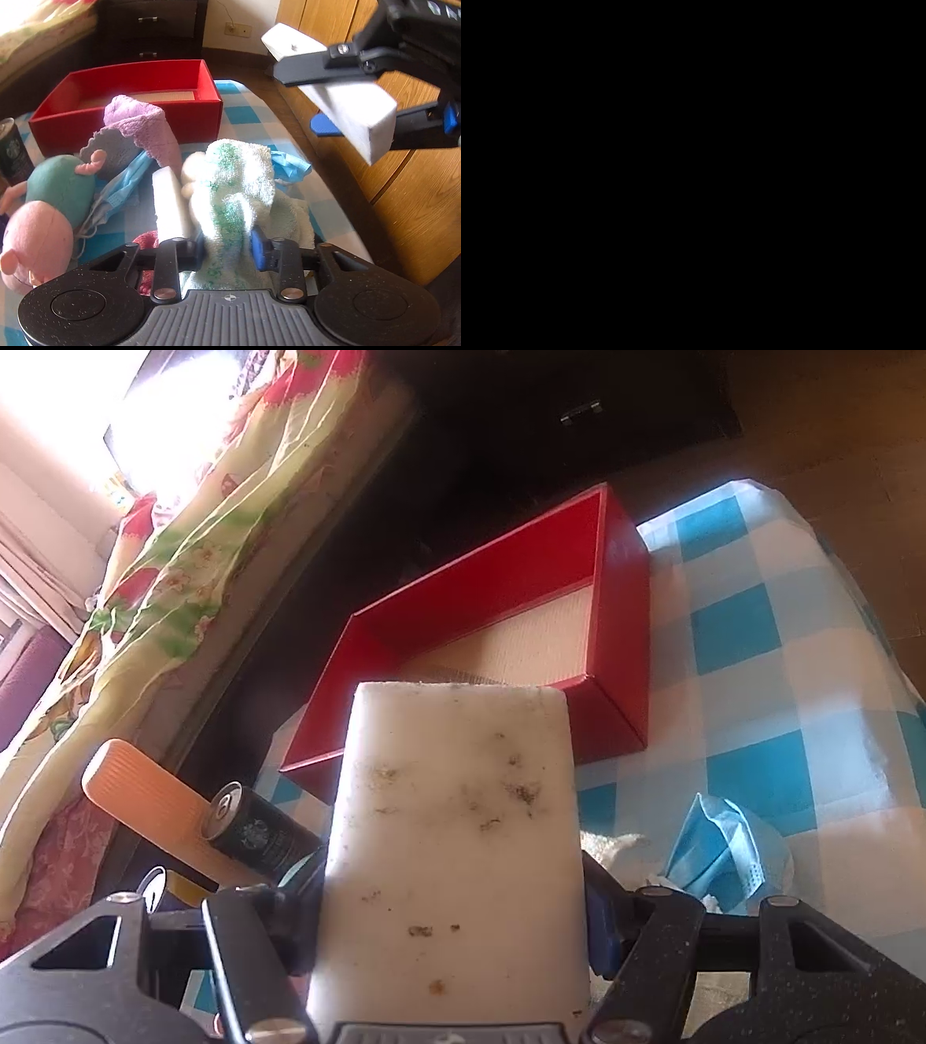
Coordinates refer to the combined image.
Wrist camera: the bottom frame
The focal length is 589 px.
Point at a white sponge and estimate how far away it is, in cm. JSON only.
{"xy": [455, 831], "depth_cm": 11.5}
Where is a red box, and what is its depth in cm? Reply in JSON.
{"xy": [616, 619], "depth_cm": 33.2}
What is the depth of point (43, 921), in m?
0.531
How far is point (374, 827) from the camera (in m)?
0.116
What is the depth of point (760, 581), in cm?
32.8
